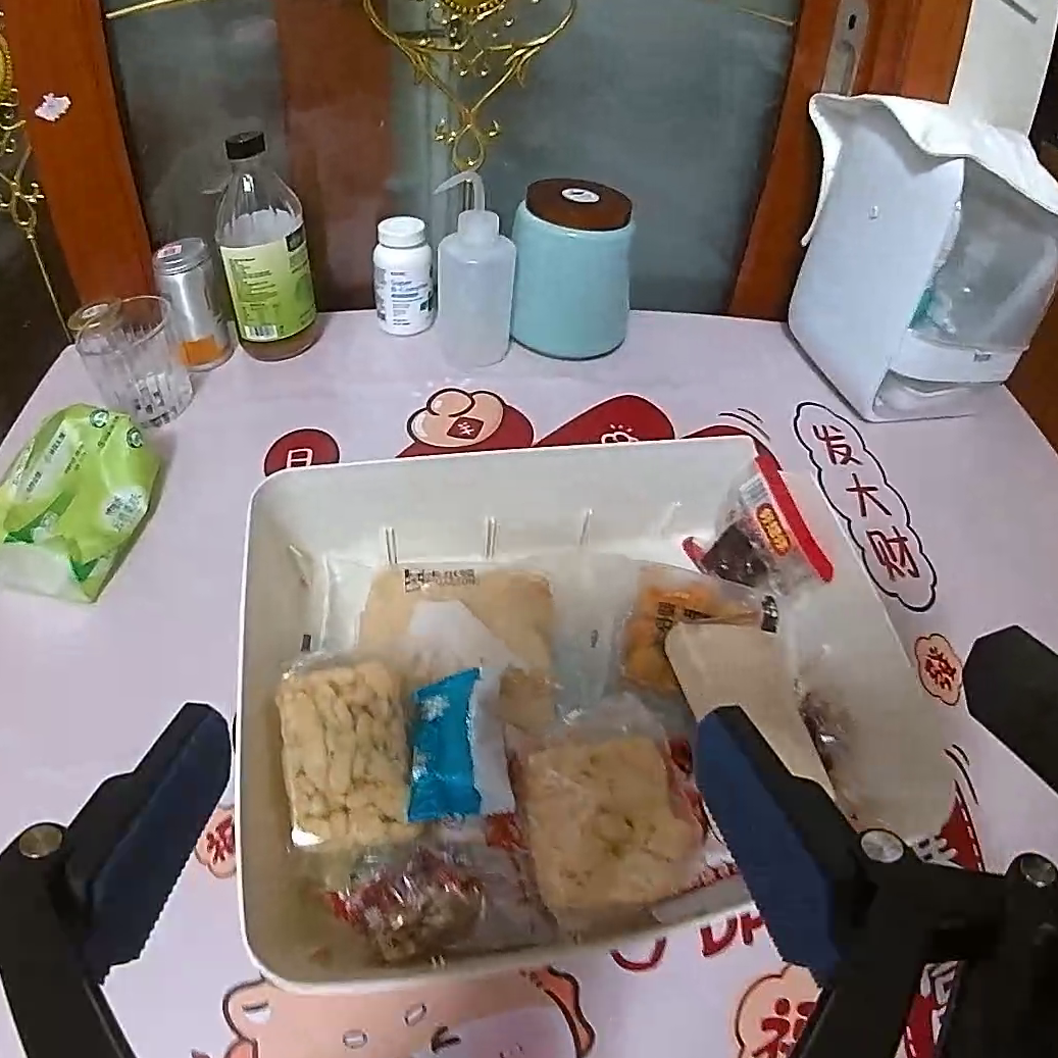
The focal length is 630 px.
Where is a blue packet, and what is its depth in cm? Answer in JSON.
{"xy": [461, 778], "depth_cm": 24.0}
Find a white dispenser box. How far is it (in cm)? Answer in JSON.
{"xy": [944, 235], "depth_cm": 31.8}
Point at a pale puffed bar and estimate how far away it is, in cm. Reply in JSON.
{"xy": [343, 723], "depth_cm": 26.1}
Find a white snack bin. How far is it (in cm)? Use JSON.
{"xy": [501, 507], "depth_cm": 35.2}
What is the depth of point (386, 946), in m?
0.227
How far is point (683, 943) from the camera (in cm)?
24.8
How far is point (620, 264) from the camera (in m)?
0.451
